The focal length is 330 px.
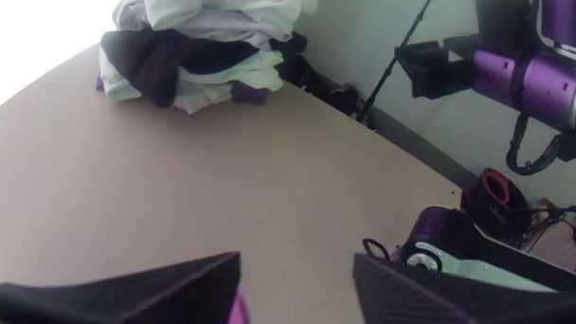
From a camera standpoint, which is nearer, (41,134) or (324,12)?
(41,134)

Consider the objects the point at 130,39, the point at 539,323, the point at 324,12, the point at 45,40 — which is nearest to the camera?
the point at 539,323

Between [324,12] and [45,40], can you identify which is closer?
[45,40]

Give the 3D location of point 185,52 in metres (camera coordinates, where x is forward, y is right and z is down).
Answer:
(0.414, -0.140, -0.150)

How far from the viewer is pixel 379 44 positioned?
174.6cm

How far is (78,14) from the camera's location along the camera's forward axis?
582mm

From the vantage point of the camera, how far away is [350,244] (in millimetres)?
422

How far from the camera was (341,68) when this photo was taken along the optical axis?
6.459 feet

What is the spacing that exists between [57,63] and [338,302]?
62.1 cm

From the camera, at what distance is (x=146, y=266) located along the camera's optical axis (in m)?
0.327

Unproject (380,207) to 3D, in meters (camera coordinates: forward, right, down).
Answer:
(0.479, 0.140, 0.069)

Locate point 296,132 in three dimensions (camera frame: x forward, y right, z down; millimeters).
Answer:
(530, 13, -48)

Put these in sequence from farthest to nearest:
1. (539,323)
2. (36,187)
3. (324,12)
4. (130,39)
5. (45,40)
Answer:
(324,12), (45,40), (130,39), (36,187), (539,323)

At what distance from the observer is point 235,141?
480mm

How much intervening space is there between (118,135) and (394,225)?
0.426 meters

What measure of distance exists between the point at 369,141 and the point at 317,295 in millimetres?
301

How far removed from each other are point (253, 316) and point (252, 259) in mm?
71

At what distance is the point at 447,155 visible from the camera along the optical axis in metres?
1.905

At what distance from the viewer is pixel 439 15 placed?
1468 mm

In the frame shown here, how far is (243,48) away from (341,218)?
0.928 feet

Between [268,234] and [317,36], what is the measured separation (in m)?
1.729

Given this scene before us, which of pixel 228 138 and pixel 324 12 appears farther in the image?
pixel 324 12

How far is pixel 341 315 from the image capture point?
355mm
